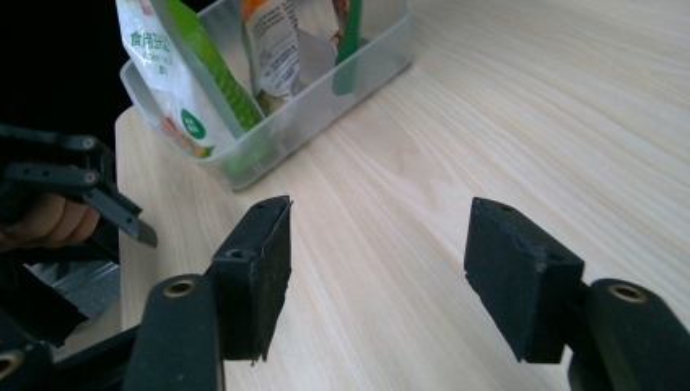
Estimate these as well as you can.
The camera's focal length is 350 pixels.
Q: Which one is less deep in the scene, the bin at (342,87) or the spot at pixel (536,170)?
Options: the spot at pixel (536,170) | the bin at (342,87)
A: the spot at pixel (536,170)
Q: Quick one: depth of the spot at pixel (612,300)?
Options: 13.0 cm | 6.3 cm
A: 6.3 cm
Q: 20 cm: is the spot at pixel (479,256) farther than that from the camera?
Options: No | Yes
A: No
